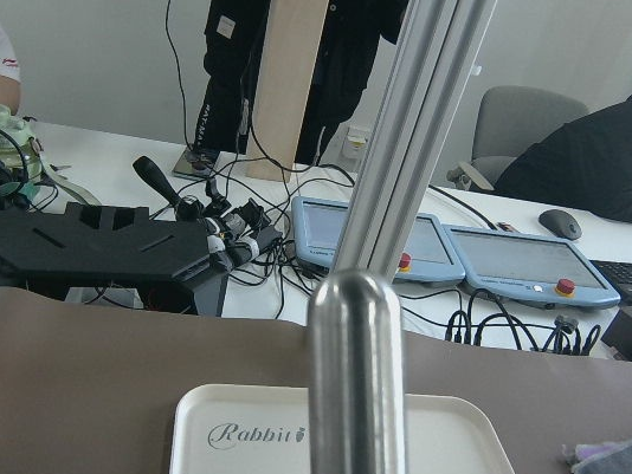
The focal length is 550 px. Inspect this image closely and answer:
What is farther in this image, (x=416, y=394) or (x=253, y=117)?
(x=253, y=117)

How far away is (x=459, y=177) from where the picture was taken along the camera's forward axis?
1.88 meters

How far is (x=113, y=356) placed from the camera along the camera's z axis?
52.7 centimetres

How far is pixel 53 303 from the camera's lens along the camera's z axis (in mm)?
567

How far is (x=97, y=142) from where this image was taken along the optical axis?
3.776ft

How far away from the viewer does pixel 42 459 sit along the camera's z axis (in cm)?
42.5

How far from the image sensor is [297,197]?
1053 mm

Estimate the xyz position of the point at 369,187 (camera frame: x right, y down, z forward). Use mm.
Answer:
(49, -46, 505)

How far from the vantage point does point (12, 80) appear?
3.841 feet

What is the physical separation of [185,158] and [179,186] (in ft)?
0.39

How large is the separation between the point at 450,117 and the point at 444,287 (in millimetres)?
517

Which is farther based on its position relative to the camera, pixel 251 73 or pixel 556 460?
pixel 251 73

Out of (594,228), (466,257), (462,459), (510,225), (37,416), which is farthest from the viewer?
(594,228)

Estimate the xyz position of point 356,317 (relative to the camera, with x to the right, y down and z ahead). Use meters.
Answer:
(0.007, 0.014, 0.096)

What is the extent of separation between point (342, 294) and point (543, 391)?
605 millimetres

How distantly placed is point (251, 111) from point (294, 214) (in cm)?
26.8

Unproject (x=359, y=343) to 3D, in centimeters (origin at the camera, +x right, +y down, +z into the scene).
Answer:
(0.7, 1.8, 9.4)

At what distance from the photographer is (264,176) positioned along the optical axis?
1.16 m

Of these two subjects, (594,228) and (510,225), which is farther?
(594,228)

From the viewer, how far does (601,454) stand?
541 millimetres

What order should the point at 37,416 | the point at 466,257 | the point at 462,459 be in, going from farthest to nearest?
the point at 466,257, the point at 462,459, the point at 37,416

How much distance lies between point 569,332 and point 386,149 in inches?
18.59

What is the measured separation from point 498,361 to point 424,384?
4.72 inches
